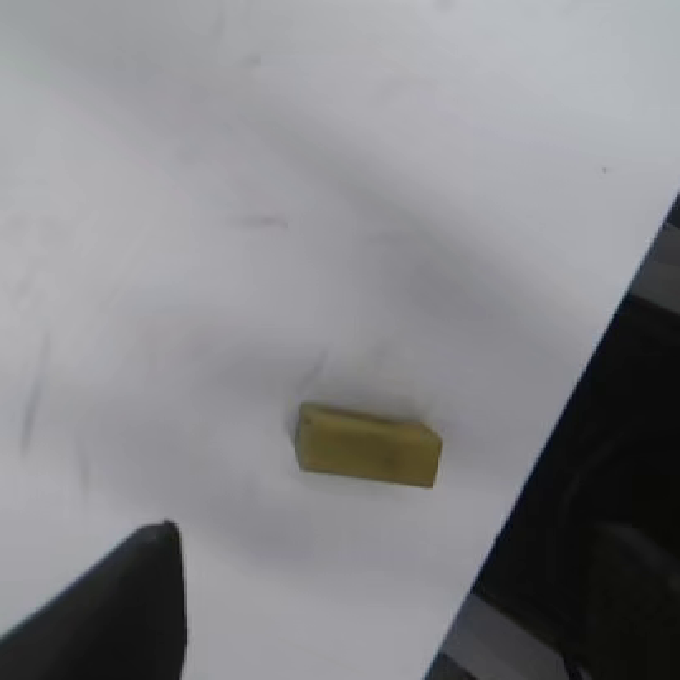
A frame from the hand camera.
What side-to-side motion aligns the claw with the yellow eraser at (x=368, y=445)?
left 0.3 cm
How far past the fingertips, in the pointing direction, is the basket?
I can't see the basket here.
